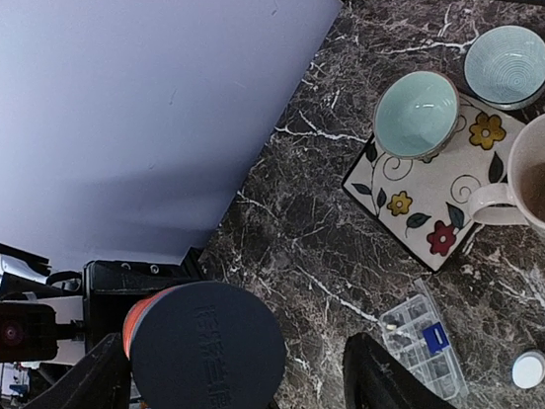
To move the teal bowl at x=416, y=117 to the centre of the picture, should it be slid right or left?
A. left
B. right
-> A
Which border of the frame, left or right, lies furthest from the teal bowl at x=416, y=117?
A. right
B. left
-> B
